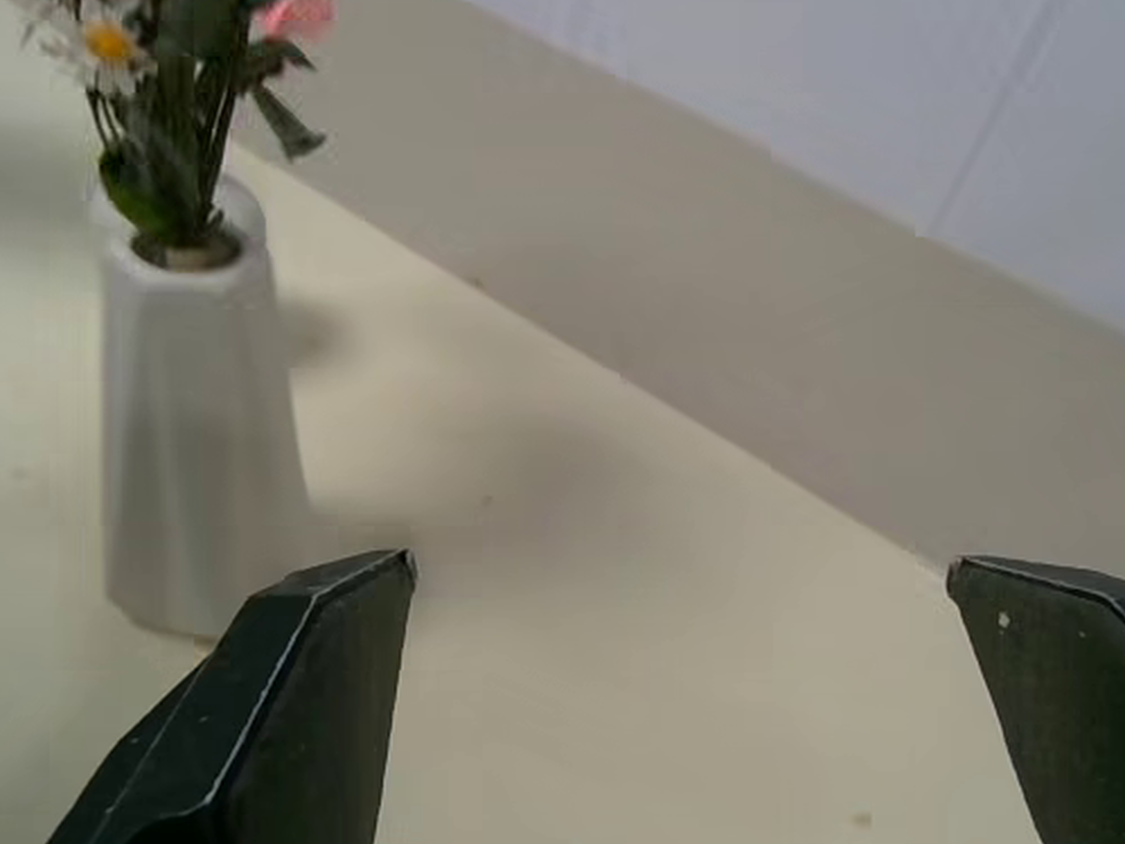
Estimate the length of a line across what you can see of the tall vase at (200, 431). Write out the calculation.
Physical span ≈ 5.6 cm
Opposite edges: (104, 435), (293, 429)
Span in the image = √((293 − 104)² + (435 − 429)²) = 189 px
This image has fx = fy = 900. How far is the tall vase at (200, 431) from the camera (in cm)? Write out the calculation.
Distance from the camera = focal length × physical span ÷ span in the image = 900 × 5.6 ÷ 189 = 26.7 cm
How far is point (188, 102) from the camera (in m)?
0.236
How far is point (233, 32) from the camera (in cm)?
23.3
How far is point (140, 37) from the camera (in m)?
0.225
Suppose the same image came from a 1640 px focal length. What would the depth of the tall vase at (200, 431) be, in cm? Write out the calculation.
Distance from the camera = focal length × physical span ÷ span in the image = 1640 × 5.6 ÷ 189 = 48.6 cm
